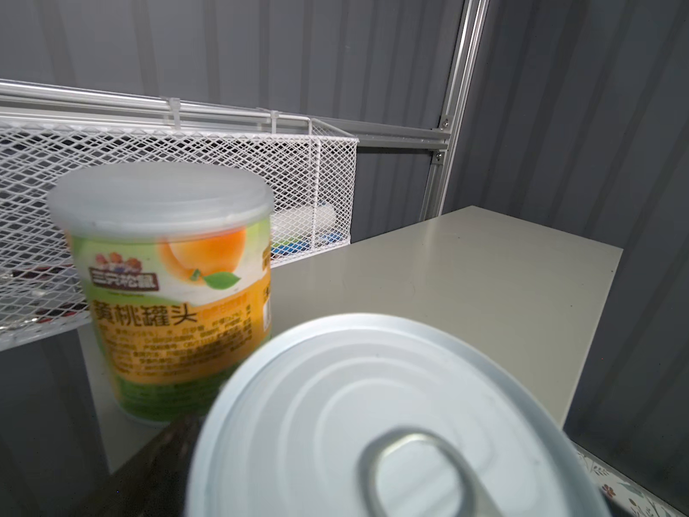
(1) distance camera point x=141, y=442
Solution: 4.4 in
(2) What depth does the camera see point x=53, y=202 at?
Solution: 3.6 in
(3) Which is closest to the camera between point x=504, y=316 and point x=389, y=403?
Solution: point x=389, y=403
(4) i need the depth for point x=162, y=238
Solution: 3.4 in
(5) Point x=651, y=383 farther than point x=76, y=260 by?
Solution: 15.1 in
(6) Distance of point x=76, y=260 relative to point x=162, y=238?
Solution: 1.3 in
(7) Estimate the true distance between point x=504, y=316 and point x=651, y=383.
Solution: 19.2 in
